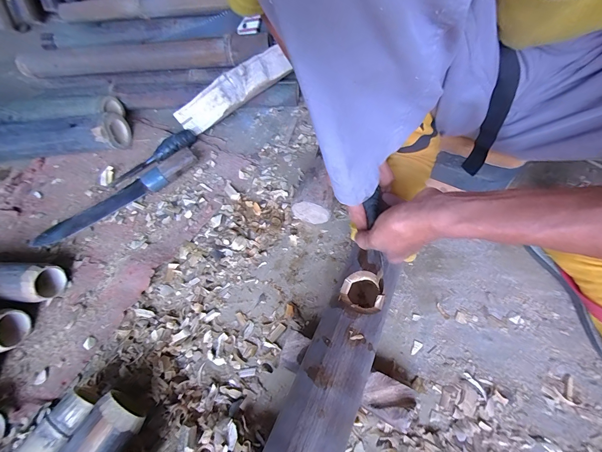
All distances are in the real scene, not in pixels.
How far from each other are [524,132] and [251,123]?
516 millimetres

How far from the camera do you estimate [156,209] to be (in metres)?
0.55

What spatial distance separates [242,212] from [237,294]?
153 millimetres

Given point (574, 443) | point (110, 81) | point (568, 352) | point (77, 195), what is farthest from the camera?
point (110, 81)

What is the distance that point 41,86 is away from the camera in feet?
2.46

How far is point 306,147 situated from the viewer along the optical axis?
24.48 inches

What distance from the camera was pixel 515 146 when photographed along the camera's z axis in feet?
1.19

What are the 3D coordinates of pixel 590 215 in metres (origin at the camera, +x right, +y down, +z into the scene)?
(0.181, -0.007, 0.186)

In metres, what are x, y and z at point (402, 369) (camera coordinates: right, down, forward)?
(0.130, 0.183, 0.378)

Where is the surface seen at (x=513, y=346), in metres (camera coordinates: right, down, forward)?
(0.276, 0.156, 0.386)

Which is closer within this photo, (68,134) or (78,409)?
(78,409)

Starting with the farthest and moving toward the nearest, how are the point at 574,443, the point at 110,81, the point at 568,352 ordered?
the point at 110,81
the point at 568,352
the point at 574,443

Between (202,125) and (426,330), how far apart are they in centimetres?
57.5

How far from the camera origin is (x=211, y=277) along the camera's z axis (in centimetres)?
47.1

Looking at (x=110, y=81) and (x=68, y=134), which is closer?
(x=68, y=134)

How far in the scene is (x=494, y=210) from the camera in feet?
0.74

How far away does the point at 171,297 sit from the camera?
45.8cm

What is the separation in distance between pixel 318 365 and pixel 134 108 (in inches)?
28.45

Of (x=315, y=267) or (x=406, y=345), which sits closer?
(x=406, y=345)

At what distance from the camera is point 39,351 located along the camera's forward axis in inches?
16.51

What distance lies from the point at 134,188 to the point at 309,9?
515 millimetres

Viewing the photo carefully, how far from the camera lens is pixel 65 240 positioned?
20.55 inches

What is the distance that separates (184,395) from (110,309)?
0.18 metres
